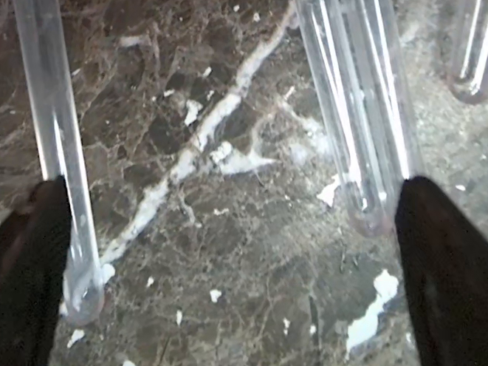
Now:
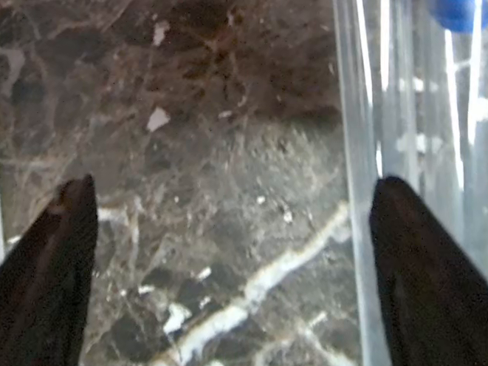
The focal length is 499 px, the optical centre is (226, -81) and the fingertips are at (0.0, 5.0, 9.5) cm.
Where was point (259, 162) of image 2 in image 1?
out of view
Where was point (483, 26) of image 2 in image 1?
out of view
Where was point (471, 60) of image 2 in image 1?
out of view
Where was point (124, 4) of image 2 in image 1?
out of view
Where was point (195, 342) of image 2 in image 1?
[208, 129]
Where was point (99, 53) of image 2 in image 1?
out of view
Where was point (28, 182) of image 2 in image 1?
[81, 26]
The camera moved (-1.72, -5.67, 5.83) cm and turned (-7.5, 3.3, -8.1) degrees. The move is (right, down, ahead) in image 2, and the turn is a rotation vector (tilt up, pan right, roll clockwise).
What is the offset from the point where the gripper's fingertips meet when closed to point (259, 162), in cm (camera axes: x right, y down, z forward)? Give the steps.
Match in image 1: out of view, so can't triangulate
Depth: about 11.6 cm
Right of the camera: about 0.8 cm
Down from the camera: about 5.3 cm
From the fingertips = (right, down, depth) - fingertips = (0.8, 5.3, 11.6) - (0.0, 5.0, 9.5) = (0.8, 0.3, 2.1) cm
Between the fingers? no
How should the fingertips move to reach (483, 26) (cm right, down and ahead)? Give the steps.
Match in image 1: out of view, so can't triangulate
Depth: about 9.7 cm
Right of the camera: about 5.0 cm
Down from the camera: about 1.9 cm
From the fingertips = (right, down, depth) - fingertips = (5.0, 1.9, 9.7) - (0.0, 5.0, 9.5) = (5.0, -3.1, 0.2) cm
Between the fingers? no
